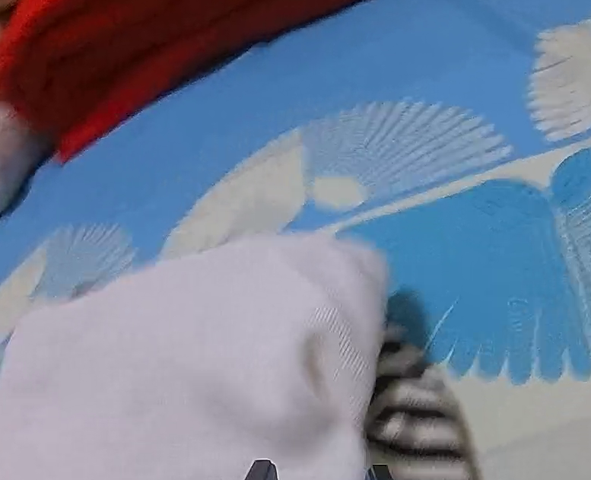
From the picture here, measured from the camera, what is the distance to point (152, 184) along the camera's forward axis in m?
0.569

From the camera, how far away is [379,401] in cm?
21.2

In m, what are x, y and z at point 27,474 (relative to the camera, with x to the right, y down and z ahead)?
(-0.125, 0.101, 0.223)

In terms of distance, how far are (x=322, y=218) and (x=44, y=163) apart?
2.092ft

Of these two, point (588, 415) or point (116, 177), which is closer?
point (588, 415)

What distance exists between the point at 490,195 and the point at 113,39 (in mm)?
569

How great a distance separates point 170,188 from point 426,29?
0.298m

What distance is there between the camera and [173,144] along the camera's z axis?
2.037ft

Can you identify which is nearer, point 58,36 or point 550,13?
point 550,13

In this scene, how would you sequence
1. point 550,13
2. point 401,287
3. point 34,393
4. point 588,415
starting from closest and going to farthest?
point 588,415, point 34,393, point 401,287, point 550,13

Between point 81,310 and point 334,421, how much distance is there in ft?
0.520

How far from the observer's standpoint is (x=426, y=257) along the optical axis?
1.037ft

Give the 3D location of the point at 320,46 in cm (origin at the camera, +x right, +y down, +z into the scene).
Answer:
(2.6, -22.4, 63.0)

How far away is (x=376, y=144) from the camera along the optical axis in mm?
428

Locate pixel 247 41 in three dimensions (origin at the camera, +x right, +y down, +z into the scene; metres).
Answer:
(-0.065, -0.269, 0.731)

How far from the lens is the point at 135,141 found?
0.691 metres

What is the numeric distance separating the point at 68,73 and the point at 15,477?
0.631 m

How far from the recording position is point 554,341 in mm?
235

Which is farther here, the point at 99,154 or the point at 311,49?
the point at 99,154

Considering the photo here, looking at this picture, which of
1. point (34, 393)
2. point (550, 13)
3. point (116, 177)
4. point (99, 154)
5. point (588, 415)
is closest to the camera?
point (588, 415)

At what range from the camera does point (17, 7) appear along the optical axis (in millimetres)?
753

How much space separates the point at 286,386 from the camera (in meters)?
0.197

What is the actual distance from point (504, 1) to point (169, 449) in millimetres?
523
